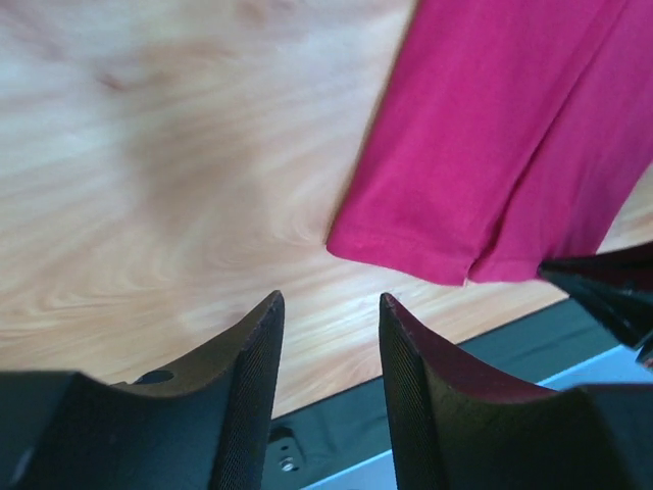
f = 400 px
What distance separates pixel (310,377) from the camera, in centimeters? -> roughly 29.6 centimeters
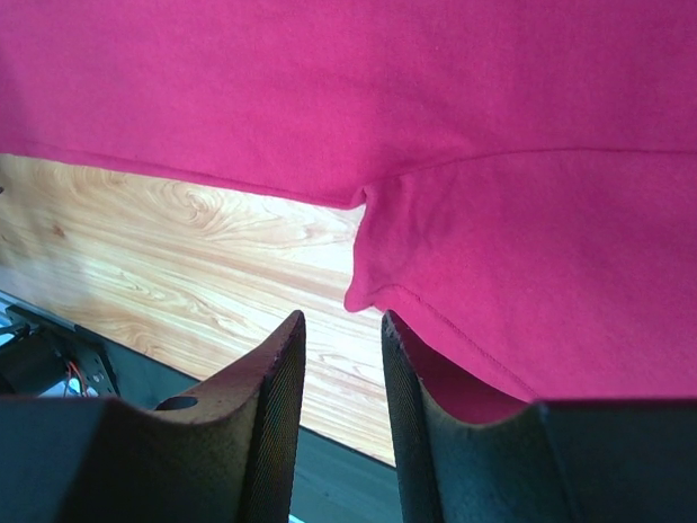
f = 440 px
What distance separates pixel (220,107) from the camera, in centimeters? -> roughly 21.7 centimeters
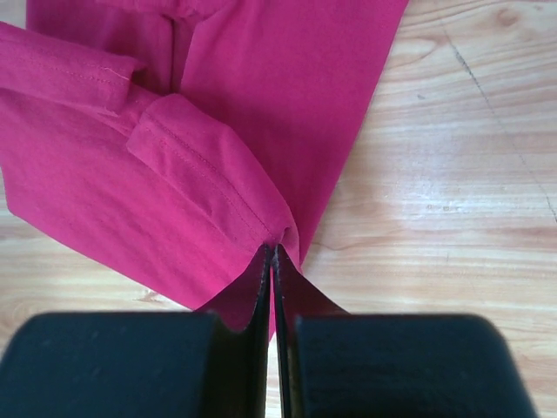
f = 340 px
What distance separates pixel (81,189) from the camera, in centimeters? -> roughly 23.8 centimeters
